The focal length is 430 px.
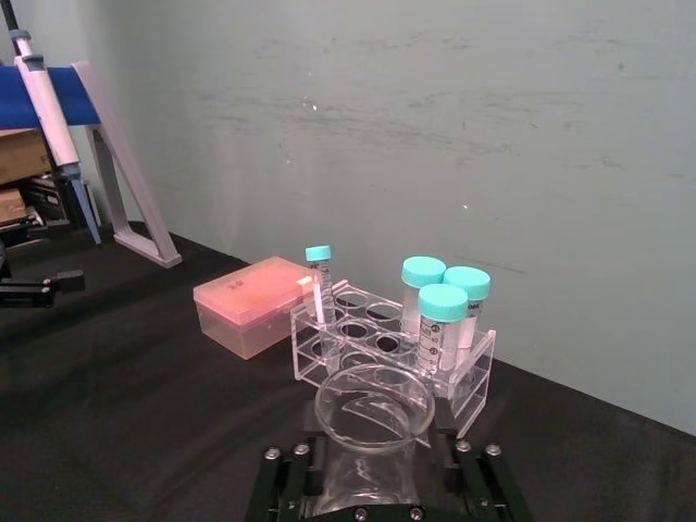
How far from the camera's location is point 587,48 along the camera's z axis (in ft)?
1.733

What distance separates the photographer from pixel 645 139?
524mm

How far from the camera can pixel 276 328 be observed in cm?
44.8

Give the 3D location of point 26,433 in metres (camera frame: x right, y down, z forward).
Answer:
(-0.263, 0.141, 0.348)

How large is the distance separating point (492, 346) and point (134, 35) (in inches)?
48.59

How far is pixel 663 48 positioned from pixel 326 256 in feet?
1.515

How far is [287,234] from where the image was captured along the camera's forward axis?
1.020 meters

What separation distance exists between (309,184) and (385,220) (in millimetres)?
199

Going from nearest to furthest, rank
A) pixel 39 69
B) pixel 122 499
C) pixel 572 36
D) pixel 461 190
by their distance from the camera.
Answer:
pixel 122 499, pixel 39 69, pixel 572 36, pixel 461 190

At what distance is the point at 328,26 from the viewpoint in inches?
29.47

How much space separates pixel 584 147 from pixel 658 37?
0.138 metres

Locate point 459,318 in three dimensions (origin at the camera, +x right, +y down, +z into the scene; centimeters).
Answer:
(7.6, 3.8, 29.0)

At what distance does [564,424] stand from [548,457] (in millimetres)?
41

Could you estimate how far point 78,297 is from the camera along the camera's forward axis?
553mm

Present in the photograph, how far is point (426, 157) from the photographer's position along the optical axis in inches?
28.26

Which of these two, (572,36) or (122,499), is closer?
(122,499)

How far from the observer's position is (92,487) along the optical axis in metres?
0.301

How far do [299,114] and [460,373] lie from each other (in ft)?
2.274

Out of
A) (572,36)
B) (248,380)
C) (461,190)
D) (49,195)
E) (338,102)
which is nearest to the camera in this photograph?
(248,380)

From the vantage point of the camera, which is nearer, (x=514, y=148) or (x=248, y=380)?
(x=248, y=380)

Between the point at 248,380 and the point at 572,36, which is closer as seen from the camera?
the point at 248,380

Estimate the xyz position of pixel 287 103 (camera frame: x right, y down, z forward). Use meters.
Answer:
(-0.122, -0.323, 0.873)

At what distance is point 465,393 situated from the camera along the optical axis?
1.095ft
